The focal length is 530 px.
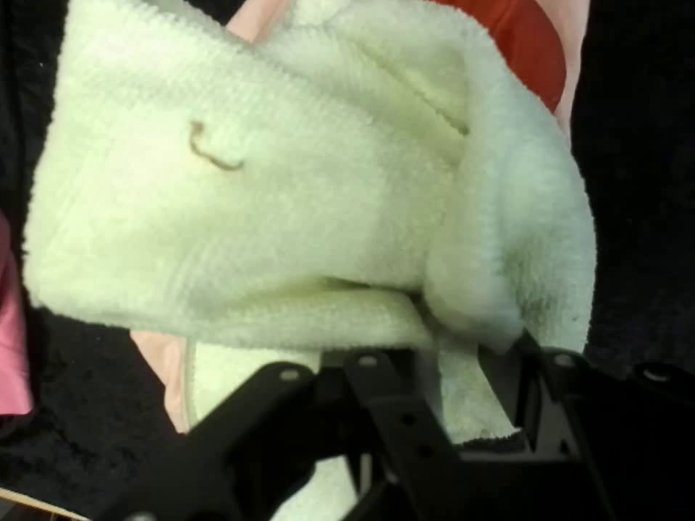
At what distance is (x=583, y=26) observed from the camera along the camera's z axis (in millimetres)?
225

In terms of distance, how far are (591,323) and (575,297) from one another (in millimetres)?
153

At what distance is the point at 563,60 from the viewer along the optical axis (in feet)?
0.717

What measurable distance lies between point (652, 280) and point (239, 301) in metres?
0.238

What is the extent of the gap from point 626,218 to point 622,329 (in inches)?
2.36

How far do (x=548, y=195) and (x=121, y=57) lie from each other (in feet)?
0.341

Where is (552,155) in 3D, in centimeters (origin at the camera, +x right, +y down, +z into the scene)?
(5.0, -2.6, 13.1)

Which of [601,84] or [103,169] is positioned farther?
[601,84]

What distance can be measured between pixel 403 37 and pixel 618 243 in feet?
0.643

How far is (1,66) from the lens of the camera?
27.3 centimetres

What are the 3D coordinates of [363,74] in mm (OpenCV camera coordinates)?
(4, -45, 128)

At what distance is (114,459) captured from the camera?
333 mm

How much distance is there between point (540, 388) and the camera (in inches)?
4.85

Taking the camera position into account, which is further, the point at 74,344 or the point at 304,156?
the point at 74,344

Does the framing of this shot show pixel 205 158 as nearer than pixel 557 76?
Yes

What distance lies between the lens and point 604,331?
285 mm

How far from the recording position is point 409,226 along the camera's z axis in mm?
131

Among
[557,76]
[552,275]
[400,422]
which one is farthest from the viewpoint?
[557,76]

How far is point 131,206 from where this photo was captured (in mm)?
116

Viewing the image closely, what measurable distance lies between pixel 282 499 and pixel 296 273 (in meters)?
0.050

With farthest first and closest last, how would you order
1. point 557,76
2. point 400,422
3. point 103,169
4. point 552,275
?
point 557,76, point 552,275, point 103,169, point 400,422

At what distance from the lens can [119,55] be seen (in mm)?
113

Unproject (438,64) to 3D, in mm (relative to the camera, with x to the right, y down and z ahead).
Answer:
(22, -47, 129)
